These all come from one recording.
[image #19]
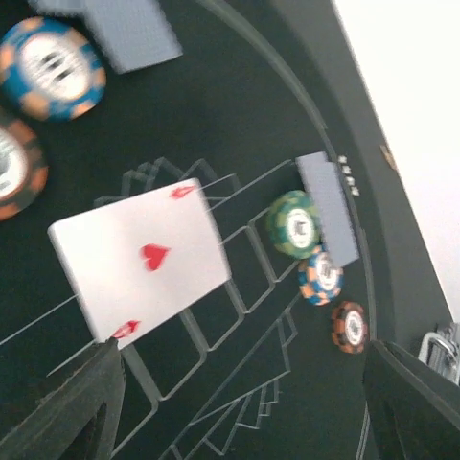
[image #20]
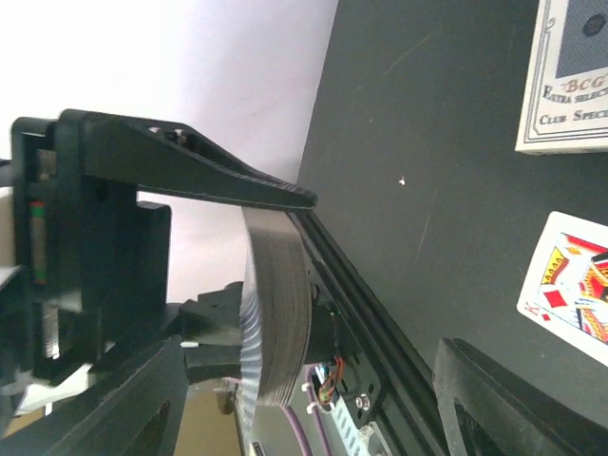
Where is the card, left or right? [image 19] Left.
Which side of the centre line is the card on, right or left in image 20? Right.
